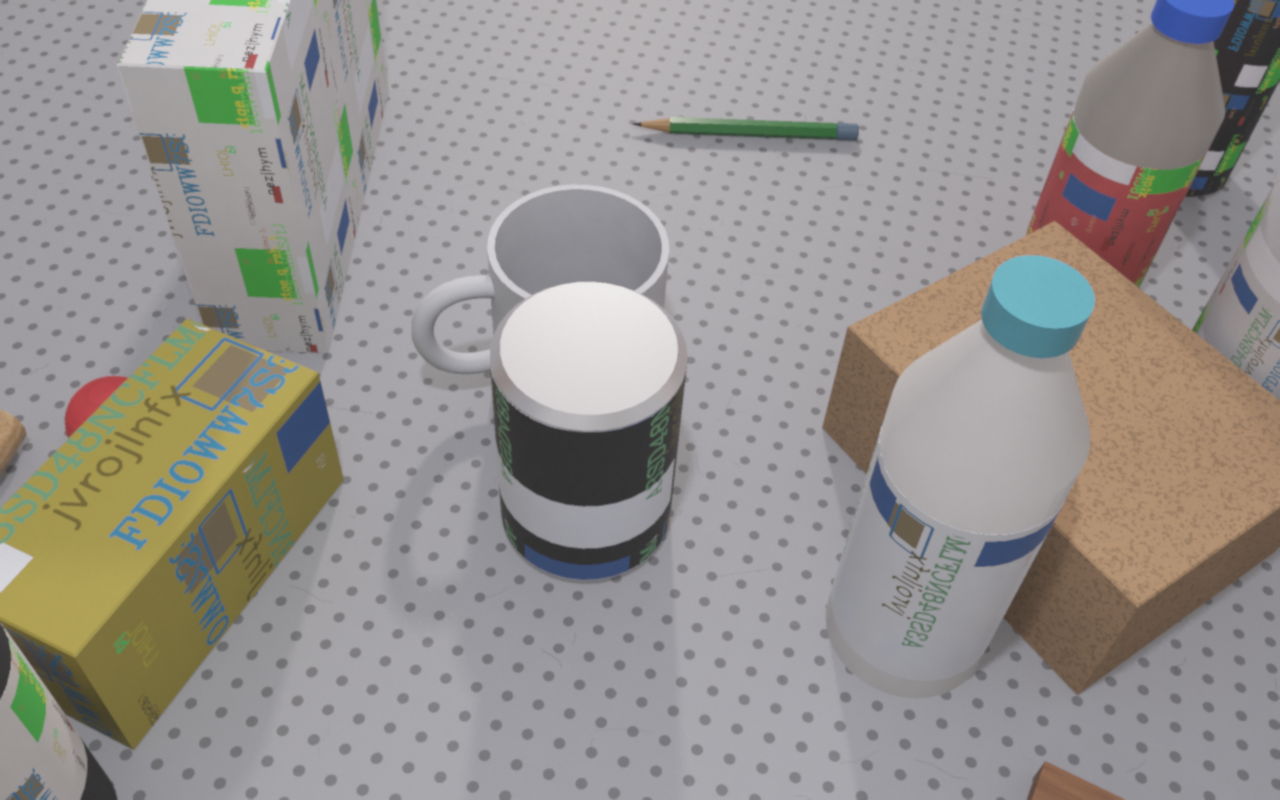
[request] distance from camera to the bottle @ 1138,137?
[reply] Roughly 55.2 cm.
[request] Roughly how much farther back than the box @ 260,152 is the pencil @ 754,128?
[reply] Roughly 20.7 cm.
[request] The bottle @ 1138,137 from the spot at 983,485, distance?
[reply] Roughly 24.0 cm.
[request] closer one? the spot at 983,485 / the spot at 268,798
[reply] The spot at 983,485.
